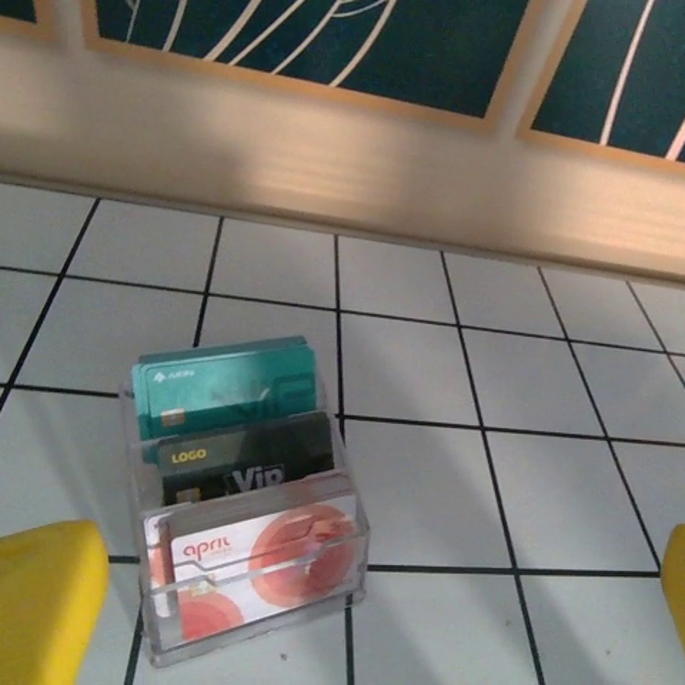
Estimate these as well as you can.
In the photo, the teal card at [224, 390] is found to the left of the gripper.
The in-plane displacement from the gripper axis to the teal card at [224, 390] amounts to 78mm to the left and 74mm down.
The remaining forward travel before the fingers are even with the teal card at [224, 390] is 176mm.
